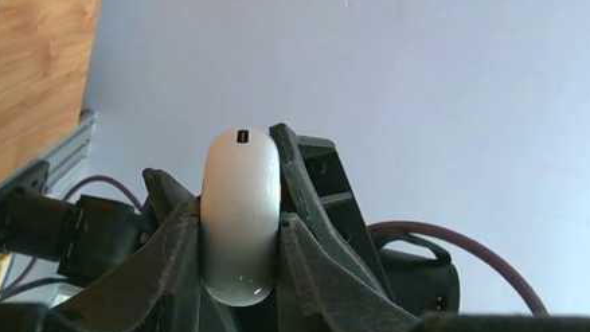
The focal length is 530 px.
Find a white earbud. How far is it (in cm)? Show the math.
Position in the image: (241, 190)
Opposite edges: (240, 129), (240, 305)
Span in pixels = 305 - 129 = 176 px
True span ≈ 4.6 cm
Depth = focal length * true span / span in pixels = 530 * 4.6 / 176 = 13.9 cm
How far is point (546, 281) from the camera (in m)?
0.880
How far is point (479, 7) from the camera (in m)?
0.759
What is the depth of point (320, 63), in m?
0.792
